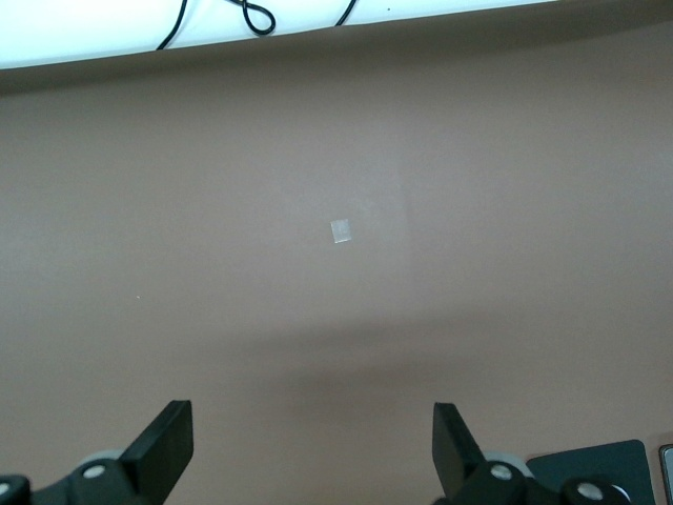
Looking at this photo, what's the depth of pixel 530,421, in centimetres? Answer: 56.0 centimetres from the camera.
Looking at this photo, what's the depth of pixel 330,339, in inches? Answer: The camera is 22.4 inches from pixel 330,339.
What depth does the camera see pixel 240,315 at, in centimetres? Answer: 57.4 centimetres, roughly.
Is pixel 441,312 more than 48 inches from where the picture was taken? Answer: no
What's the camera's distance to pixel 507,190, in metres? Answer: Its depth is about 0.556 metres.
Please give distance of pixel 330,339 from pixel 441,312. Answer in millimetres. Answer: Looks like 157 millimetres.
